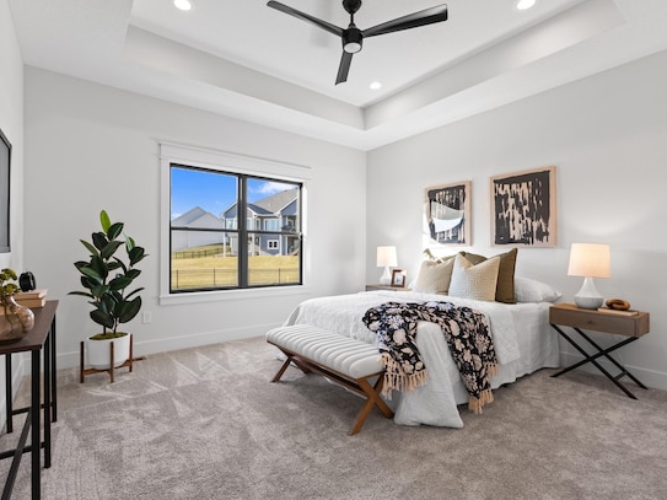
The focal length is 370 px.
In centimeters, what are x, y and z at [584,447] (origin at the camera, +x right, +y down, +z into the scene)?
(139, 110, 209)

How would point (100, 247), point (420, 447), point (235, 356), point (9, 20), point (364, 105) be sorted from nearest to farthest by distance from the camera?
point (420, 447)
point (9, 20)
point (100, 247)
point (235, 356)
point (364, 105)

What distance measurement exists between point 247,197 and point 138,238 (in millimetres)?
1401

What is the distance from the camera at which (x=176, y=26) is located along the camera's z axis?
3.11 meters

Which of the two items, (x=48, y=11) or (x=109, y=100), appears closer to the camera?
(x=48, y=11)

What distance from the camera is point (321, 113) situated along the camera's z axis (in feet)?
14.6

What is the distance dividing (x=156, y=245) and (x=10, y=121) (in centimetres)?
162

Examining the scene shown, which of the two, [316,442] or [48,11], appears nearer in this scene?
[316,442]

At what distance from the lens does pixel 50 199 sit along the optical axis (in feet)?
10.9

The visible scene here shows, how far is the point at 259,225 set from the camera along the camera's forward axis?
4.86 m

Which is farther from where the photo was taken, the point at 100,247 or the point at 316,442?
the point at 100,247

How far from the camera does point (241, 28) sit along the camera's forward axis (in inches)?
124

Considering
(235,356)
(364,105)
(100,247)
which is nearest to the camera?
(100,247)

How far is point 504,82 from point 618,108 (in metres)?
0.97

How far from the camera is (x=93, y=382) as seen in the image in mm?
3022

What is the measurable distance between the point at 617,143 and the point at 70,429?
4.67m

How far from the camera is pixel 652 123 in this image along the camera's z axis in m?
3.09

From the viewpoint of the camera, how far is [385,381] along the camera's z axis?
2.27 m

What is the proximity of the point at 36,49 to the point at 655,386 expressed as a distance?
5705 millimetres

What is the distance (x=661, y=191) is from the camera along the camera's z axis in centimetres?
304

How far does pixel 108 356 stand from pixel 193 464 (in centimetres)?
168

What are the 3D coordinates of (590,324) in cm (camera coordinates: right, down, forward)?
(203, 59, 298)

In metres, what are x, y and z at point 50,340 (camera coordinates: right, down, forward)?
(-1.62, 0.52, 2.10)
